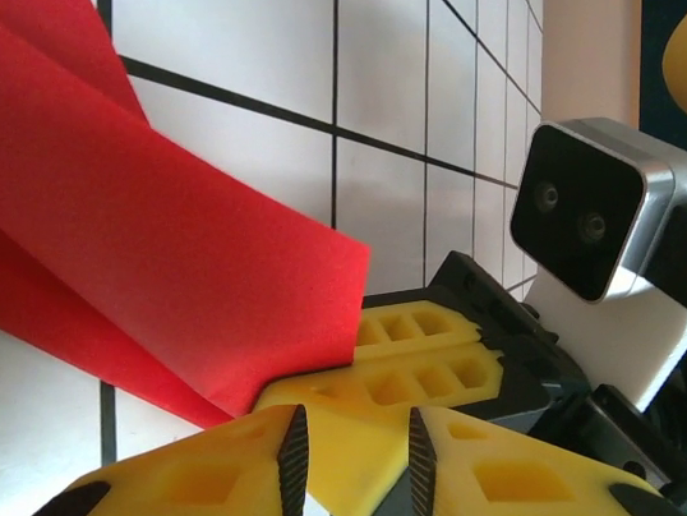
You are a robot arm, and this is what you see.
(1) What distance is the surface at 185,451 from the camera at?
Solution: ~2.9 inches
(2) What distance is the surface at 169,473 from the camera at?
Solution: ~2.8 inches
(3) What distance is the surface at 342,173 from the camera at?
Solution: ~8.1 inches
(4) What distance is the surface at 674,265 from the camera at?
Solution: ~4.9 inches
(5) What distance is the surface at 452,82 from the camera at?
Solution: ~12.6 inches
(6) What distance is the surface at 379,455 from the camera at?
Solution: ~4.5 inches
